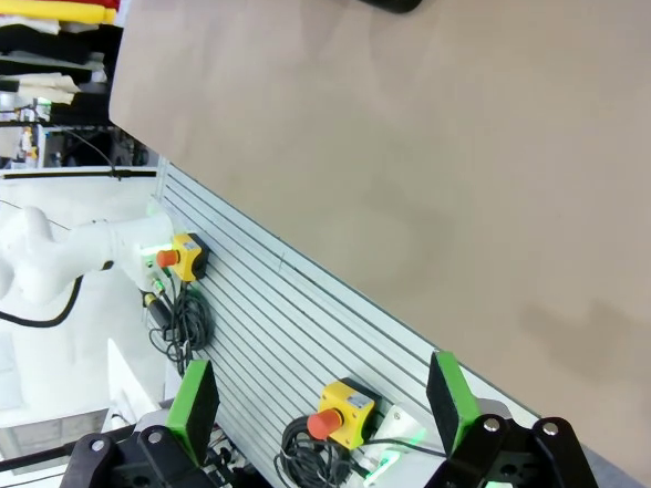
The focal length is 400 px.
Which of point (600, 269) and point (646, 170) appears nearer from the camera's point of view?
point (646, 170)

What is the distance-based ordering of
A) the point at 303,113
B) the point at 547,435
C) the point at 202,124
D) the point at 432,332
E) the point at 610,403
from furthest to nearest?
1. the point at 202,124
2. the point at 303,113
3. the point at 432,332
4. the point at 610,403
5. the point at 547,435

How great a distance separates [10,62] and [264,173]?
5.572 ft

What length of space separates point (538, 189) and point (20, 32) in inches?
75.82

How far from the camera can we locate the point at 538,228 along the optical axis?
282 millimetres

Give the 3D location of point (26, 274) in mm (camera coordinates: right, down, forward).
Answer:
(-593, 60, 642)

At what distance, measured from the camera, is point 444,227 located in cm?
33.9

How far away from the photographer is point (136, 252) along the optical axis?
2.813ft

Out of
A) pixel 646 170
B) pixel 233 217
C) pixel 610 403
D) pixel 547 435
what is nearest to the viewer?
pixel 547 435

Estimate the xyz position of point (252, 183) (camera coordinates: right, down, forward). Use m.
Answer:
(-0.093, -0.078, 0.507)

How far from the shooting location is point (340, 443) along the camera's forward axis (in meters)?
0.549

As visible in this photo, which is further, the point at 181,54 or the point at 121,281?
the point at 121,281

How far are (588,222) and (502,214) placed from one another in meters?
0.072

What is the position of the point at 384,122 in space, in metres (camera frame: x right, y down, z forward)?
(0.056, -0.115, 0.366)

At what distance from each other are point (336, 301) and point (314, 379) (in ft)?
0.505

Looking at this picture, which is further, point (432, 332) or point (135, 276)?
point (135, 276)

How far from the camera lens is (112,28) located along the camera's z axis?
1523mm

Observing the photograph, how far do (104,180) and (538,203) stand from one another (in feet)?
3.854

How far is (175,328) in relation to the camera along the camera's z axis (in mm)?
929

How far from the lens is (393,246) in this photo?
0.376 meters

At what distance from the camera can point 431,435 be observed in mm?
509

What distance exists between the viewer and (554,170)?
0.882ft

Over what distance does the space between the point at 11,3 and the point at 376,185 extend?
67.92 inches
